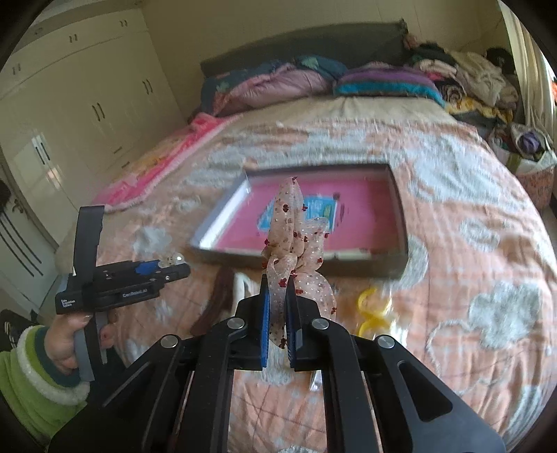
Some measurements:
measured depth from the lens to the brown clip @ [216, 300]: 10.5 inches
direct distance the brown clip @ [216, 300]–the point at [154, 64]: 125.8 inches
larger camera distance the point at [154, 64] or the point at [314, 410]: the point at [154, 64]
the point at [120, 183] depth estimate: 35.1 inches
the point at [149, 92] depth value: 77.1 inches
